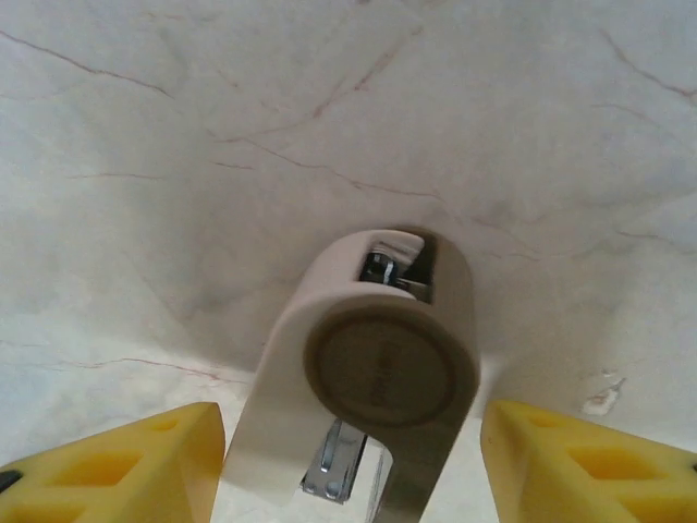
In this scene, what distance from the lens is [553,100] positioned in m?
0.07

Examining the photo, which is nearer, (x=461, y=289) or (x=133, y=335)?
(x=461, y=289)

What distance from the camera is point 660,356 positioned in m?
0.08

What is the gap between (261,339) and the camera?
0.10 m

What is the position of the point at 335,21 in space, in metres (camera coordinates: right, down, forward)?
(-0.001, -0.038, 0.066)

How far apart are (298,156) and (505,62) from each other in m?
0.04

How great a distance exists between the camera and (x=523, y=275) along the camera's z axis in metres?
0.08

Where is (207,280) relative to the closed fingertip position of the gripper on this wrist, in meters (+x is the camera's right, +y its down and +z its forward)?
(-0.032, -0.031, 0.002)

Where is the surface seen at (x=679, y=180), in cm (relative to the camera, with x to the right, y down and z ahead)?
(5.3, -1.3, 6.7)

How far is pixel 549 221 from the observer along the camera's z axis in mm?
74

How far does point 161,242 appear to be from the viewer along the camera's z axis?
93 millimetres

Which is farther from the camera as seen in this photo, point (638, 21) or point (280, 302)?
point (280, 302)

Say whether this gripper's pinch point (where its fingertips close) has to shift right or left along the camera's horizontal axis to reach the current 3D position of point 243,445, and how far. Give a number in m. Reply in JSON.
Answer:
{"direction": "left", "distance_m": 0.021}

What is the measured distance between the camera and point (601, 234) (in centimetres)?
7.3

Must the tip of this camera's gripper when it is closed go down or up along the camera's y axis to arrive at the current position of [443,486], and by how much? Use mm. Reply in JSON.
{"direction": "down", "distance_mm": 23}

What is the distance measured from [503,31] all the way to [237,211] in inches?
2.19

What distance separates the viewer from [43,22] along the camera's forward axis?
0.08 meters

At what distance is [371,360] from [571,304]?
0.146 feet

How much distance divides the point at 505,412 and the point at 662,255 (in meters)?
0.04

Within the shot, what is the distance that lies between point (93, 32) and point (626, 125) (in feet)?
0.30

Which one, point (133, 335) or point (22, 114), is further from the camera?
point (133, 335)

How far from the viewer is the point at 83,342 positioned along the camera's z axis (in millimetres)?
113

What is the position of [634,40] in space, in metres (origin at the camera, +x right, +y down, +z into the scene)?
(0.041, -0.031, 0.060)

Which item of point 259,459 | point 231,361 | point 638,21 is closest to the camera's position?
point 638,21

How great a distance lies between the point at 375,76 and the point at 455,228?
3.0cm

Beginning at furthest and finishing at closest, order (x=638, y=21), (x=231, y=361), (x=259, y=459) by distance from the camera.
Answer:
1. (x=231, y=361)
2. (x=259, y=459)
3. (x=638, y=21)

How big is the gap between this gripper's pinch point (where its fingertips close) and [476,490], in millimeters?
44
